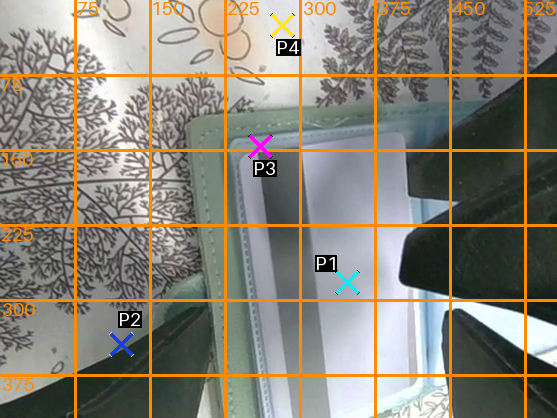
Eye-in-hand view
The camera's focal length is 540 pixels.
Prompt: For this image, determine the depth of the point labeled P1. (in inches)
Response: 6.3 inches.

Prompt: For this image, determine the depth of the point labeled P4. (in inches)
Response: 5.8 inches.

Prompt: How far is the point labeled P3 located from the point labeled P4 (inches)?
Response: 1.3 inches.

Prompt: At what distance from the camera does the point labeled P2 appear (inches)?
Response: 5.7 inches.

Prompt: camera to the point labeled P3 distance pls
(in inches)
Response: 5.7 inches.

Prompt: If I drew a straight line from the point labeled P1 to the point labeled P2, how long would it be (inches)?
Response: 2.6 inches.

